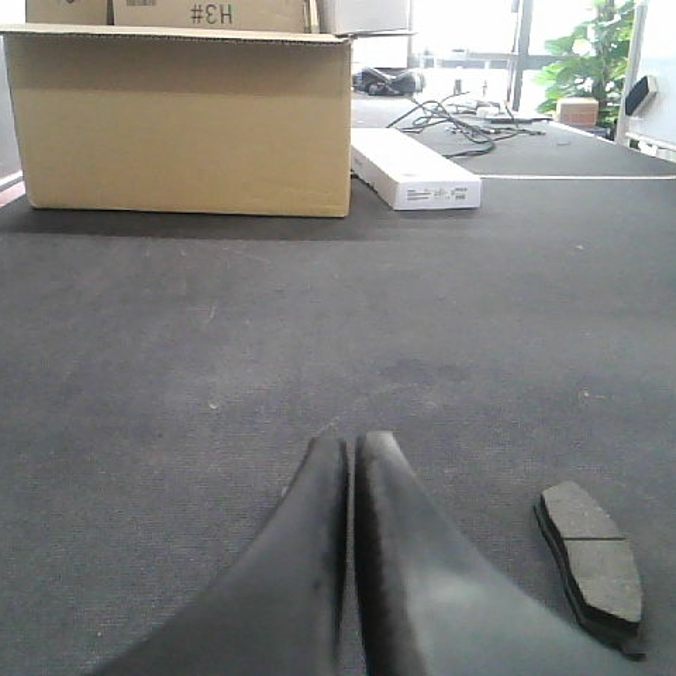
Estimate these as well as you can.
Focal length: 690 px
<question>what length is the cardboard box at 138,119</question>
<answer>I'd put the cardboard box at 138,119 at 448 mm.</answer>
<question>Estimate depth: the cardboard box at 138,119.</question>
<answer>Depth: 949 mm.</answer>
